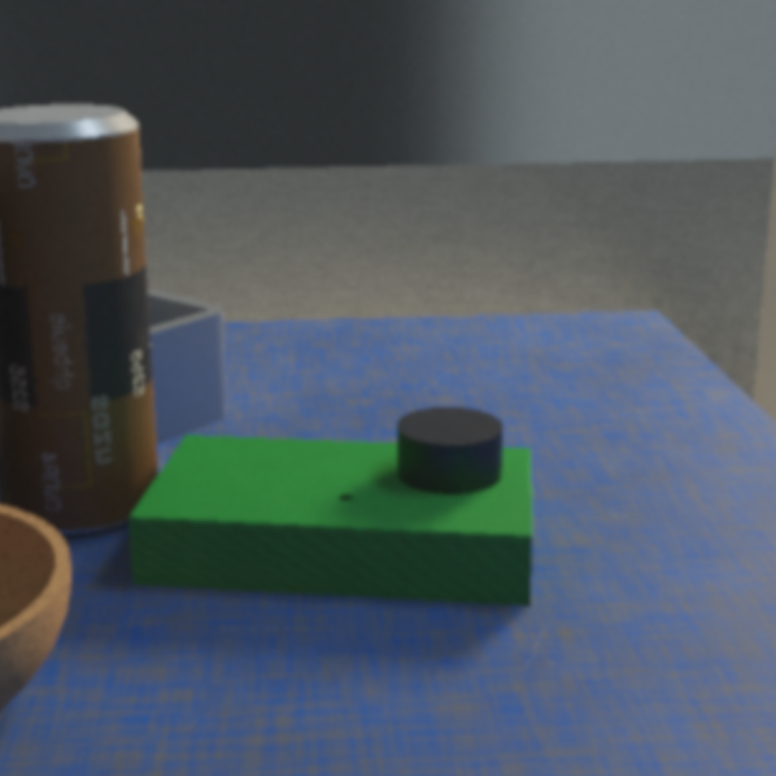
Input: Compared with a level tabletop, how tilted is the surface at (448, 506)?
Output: 1°
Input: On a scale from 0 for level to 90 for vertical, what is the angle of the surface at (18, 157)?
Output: 90°
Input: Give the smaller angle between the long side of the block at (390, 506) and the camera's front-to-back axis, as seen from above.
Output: 84°
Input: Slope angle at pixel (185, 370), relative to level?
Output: 90°
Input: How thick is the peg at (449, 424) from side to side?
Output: 3.3 cm
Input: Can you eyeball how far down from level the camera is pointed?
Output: 19°
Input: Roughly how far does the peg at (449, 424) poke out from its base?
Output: 1.6 cm
